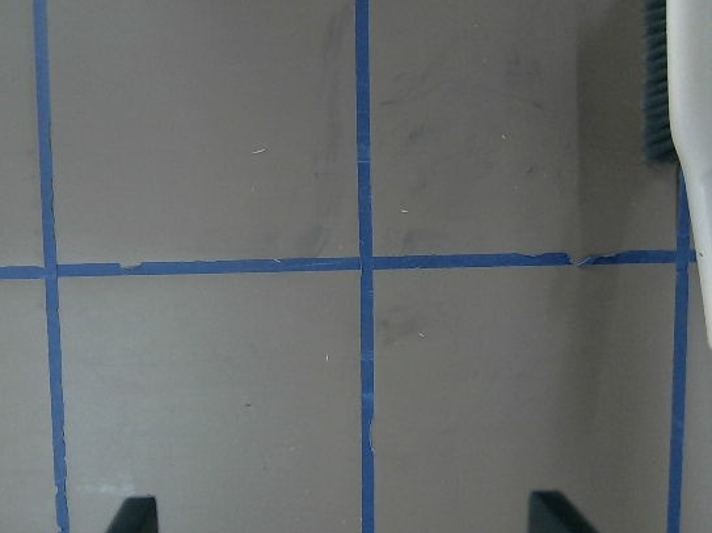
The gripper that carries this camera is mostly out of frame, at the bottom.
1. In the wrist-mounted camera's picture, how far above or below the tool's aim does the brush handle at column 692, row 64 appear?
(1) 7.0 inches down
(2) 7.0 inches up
2
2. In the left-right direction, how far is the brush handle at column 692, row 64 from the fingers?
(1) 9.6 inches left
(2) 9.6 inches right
2
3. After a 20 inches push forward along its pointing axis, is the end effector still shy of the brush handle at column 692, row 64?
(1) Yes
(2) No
2
